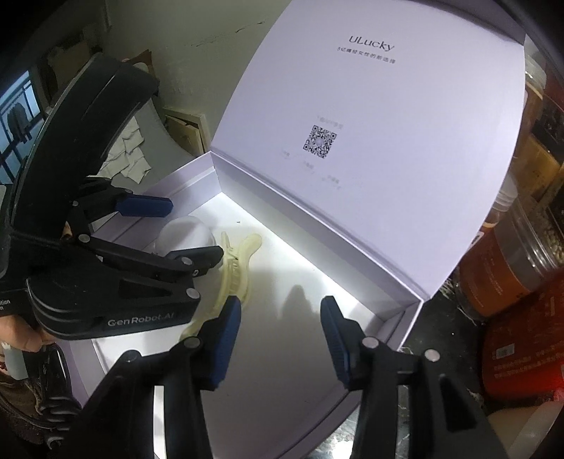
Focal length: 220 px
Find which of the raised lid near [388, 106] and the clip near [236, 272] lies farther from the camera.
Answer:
The clip.
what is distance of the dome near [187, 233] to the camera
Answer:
6.4 inches.
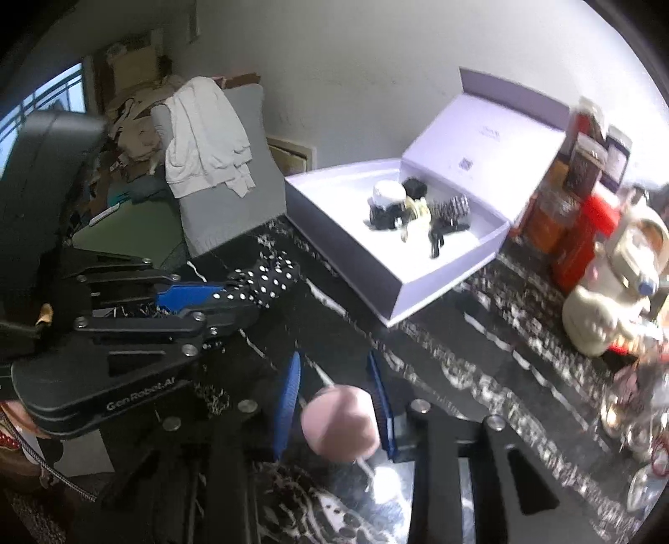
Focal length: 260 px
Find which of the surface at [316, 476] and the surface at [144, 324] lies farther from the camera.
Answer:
The surface at [316, 476].
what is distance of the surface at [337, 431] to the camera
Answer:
4.4 inches.
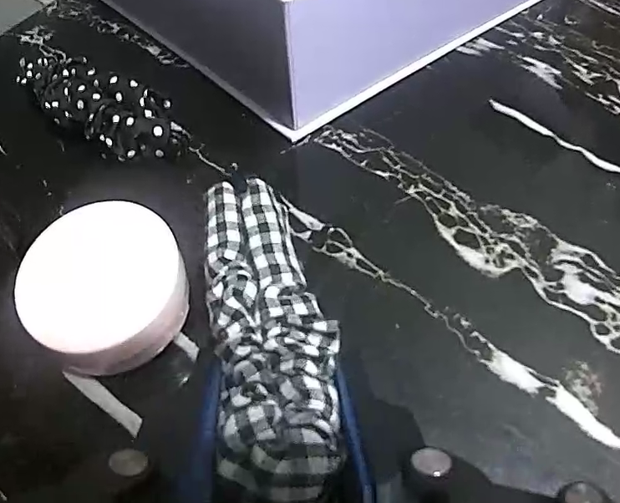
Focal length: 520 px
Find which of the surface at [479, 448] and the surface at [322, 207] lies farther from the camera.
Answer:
The surface at [322, 207].
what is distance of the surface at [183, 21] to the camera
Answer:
7.9 inches.
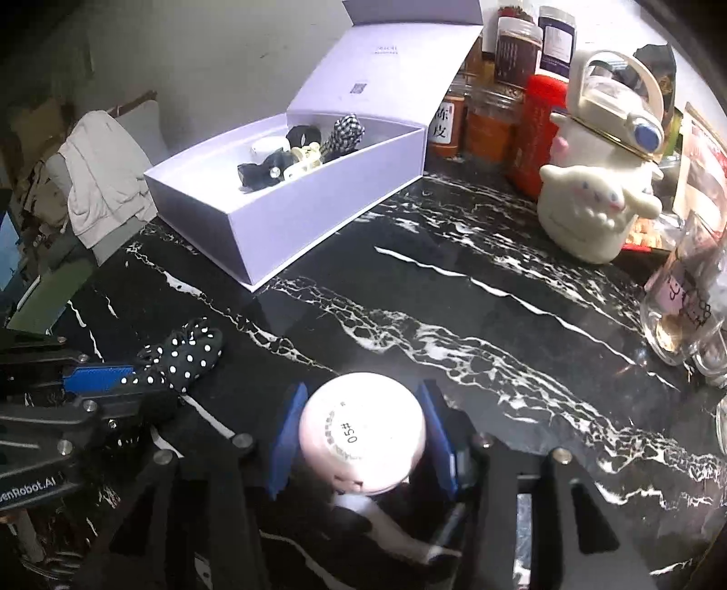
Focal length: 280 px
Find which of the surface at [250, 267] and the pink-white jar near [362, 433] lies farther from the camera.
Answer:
The surface at [250, 267].
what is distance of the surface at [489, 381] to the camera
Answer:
5.2 inches.
